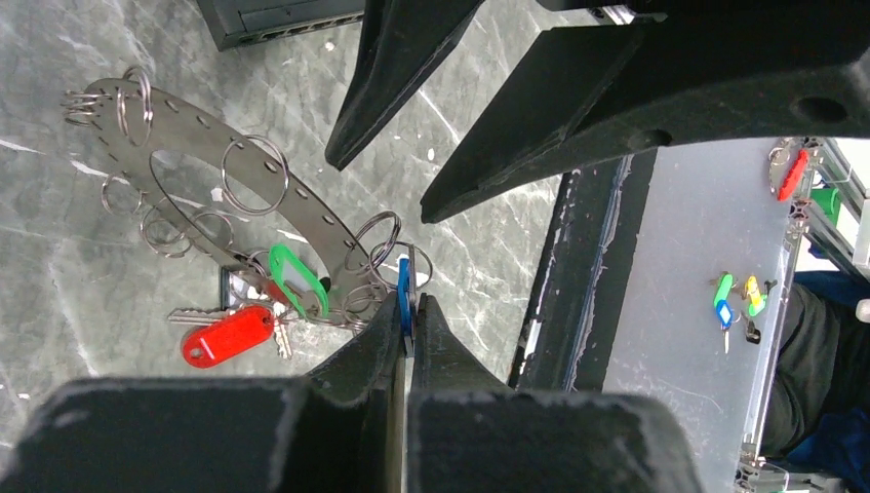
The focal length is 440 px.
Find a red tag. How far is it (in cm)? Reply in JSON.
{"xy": [234, 334], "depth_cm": 23.9}
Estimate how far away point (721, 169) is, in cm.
55.0
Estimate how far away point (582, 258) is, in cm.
41.2
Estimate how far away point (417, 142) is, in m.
0.31
